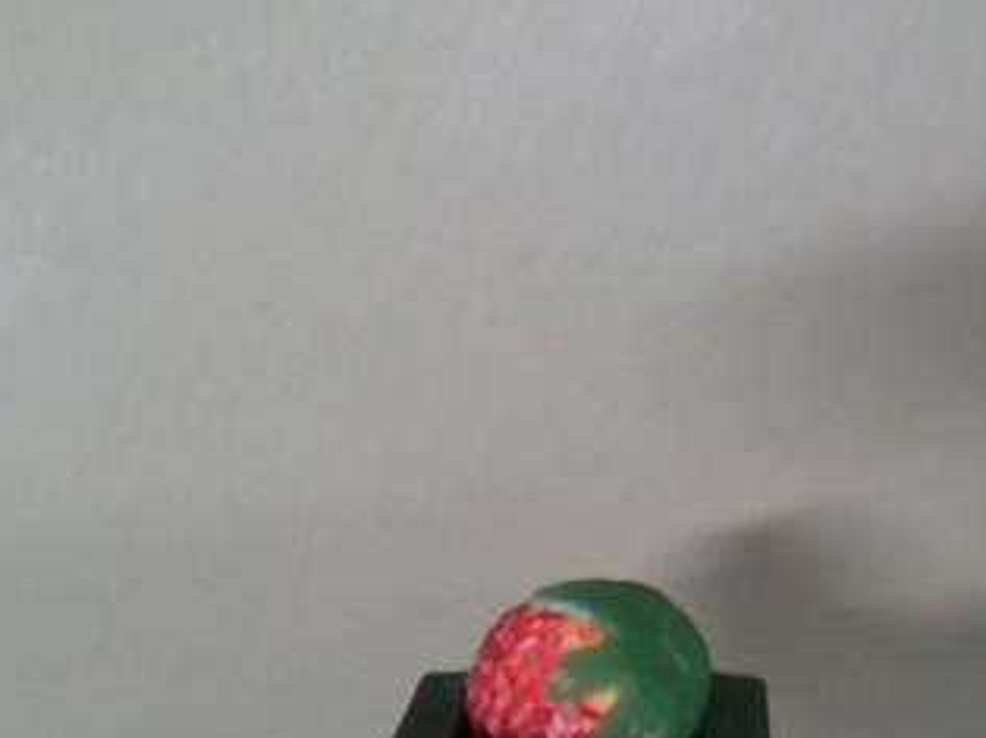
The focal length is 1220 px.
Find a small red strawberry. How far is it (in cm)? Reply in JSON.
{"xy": [588, 679], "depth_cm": 14.3}
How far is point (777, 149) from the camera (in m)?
0.188
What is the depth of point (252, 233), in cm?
21.5
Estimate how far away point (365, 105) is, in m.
0.205
